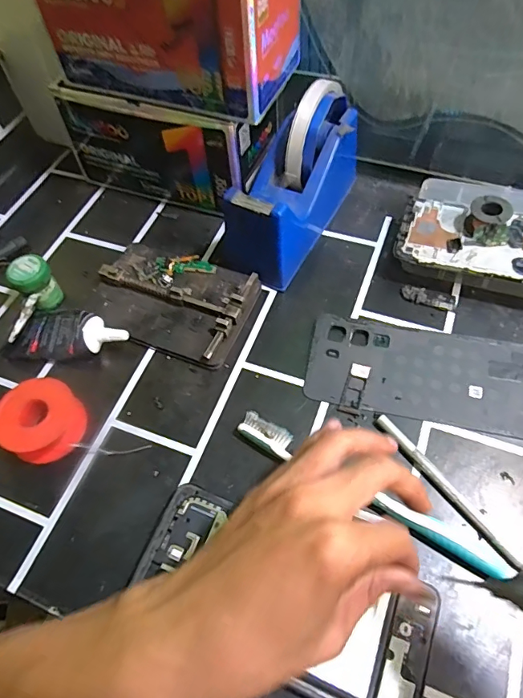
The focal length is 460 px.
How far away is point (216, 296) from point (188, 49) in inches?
6.88

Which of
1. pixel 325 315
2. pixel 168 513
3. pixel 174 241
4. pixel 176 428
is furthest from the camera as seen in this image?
pixel 174 241

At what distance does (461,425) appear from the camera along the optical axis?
31.6 centimetres

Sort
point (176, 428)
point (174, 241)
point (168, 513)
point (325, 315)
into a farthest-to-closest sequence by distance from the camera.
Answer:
point (174, 241), point (325, 315), point (176, 428), point (168, 513)

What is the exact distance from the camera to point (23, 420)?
0.31 meters

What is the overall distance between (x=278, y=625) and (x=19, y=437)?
21.7 centimetres

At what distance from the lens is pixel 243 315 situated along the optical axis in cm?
36.5

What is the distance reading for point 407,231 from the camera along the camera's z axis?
1.231ft

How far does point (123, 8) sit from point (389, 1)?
0.620 feet

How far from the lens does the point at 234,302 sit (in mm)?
357

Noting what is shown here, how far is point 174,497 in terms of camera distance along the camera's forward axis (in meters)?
0.29

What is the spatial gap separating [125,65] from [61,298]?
0.19 metres

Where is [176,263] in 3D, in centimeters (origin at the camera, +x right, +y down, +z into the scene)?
(-7.3, -7.3, 39.3)

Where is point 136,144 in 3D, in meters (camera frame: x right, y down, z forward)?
(-0.115, -0.189, 0.422)

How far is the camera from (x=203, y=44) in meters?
0.31

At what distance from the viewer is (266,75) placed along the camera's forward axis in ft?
1.09

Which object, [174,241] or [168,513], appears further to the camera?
[174,241]

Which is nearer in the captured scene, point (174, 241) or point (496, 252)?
point (496, 252)

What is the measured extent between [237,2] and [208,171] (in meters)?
0.13

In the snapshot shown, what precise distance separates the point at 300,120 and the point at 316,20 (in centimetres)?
8.6

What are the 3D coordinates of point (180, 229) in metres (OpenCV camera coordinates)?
(-0.076, -0.111, 0.428)

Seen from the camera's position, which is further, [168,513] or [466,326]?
[466,326]

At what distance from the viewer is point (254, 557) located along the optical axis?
185 millimetres
